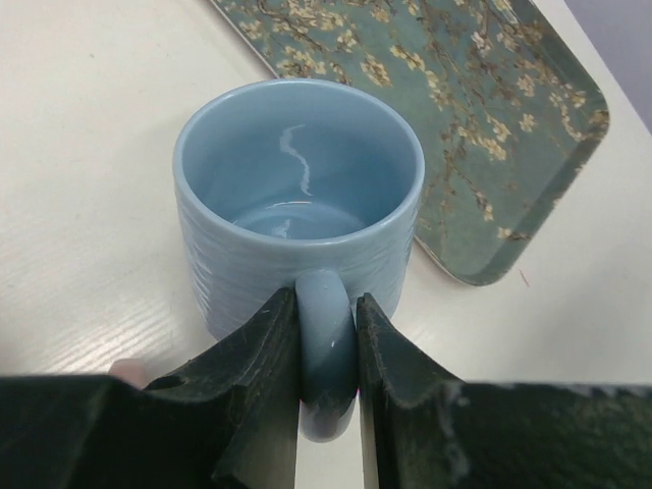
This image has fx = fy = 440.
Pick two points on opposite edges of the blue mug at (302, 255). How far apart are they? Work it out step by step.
Physical size ≈ 8.3 cm
Opposite edges: (182, 232), (403, 276)
Size in the image = √((403 − 182)² + (276 − 232)²) = 225 px
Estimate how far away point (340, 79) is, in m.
0.349
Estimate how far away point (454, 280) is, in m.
0.356
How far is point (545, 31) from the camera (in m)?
0.465
